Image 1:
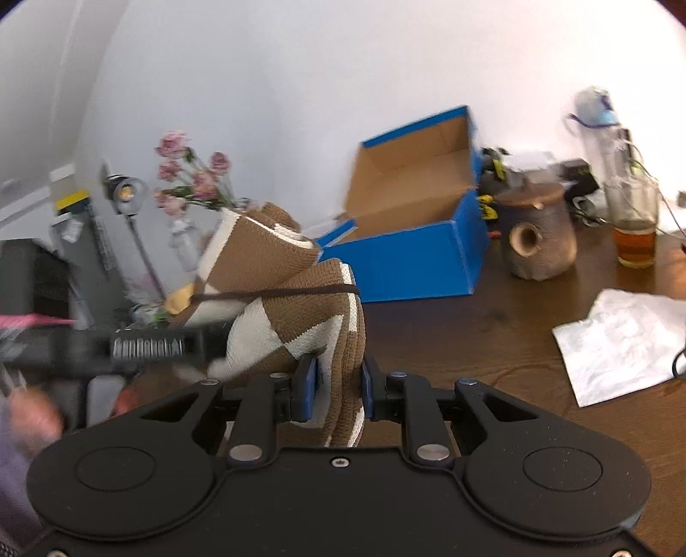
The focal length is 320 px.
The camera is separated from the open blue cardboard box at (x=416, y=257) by 40.4 cm.
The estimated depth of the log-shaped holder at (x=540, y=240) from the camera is 32.0 cm.
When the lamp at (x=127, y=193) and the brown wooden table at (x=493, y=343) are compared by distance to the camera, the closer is the brown wooden table.
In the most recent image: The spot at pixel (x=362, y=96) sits 70.0 cm from the camera.
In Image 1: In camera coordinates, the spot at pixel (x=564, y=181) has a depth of 50.1 cm.
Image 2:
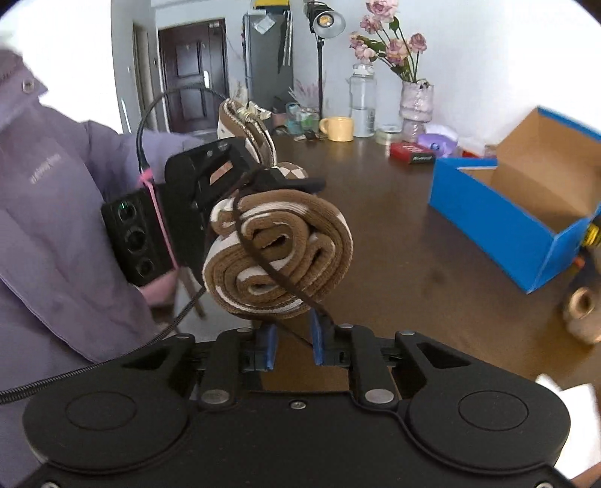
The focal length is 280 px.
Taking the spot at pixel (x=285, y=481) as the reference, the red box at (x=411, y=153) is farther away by 67.3 cm.
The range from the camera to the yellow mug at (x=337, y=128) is 87.8 cm.
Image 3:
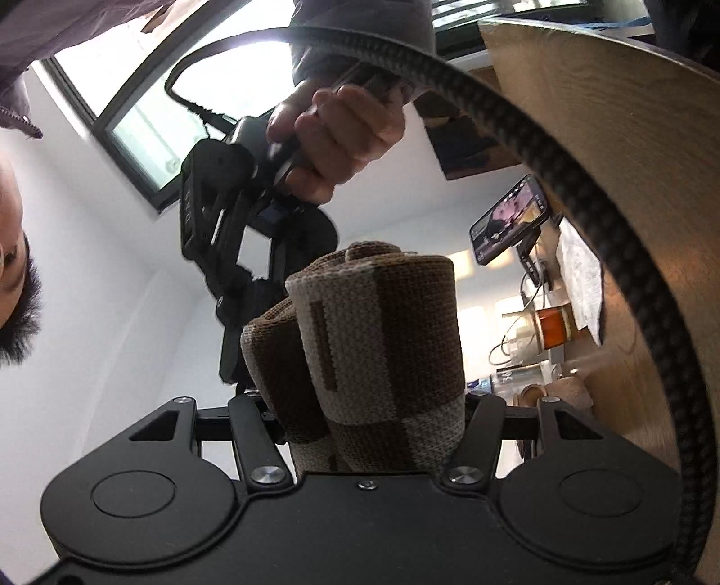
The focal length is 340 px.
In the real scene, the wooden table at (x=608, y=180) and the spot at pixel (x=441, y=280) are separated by 13.3 cm, point to point.
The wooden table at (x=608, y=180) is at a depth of 13.1 cm.
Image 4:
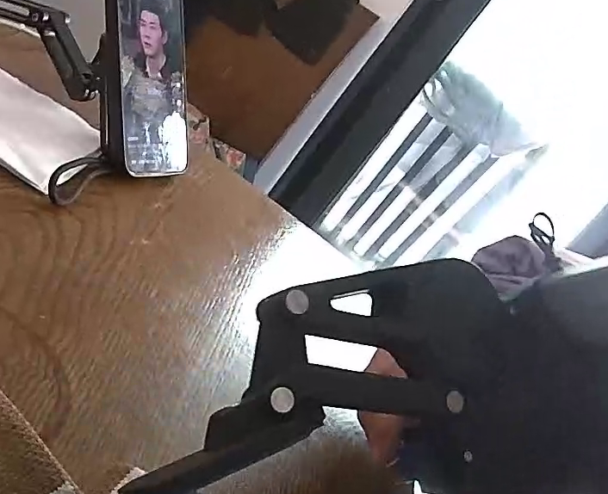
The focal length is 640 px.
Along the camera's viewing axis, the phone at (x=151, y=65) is 37.9 cm out.
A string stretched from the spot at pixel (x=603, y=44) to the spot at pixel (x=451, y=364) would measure 119.5 cm.
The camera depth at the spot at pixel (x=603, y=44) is 114.1 cm.
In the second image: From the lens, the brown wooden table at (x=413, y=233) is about 41.6 cm away.
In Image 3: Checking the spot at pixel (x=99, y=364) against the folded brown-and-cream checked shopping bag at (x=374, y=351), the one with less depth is the folded brown-and-cream checked shopping bag at (x=374, y=351).
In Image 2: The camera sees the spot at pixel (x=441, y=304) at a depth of 29.1 cm.
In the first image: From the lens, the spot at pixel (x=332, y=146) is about 81.6 cm away.
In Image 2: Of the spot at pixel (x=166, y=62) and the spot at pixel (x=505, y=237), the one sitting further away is the spot at pixel (x=166, y=62).
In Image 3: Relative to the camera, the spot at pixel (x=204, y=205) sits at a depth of 17.7 cm.
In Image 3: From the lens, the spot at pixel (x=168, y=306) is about 165.2 cm away.
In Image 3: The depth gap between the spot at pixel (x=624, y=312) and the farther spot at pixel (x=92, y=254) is 118.0 cm.
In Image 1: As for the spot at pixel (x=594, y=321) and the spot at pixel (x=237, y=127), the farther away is the spot at pixel (x=237, y=127).
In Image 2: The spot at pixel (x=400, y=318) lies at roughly 28.0 cm from the camera.
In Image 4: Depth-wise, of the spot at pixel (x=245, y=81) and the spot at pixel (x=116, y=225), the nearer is the spot at pixel (x=116, y=225).
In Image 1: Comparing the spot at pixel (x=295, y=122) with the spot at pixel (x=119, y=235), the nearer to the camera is the spot at pixel (x=295, y=122).
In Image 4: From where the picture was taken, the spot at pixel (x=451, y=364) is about 18.7 cm away.
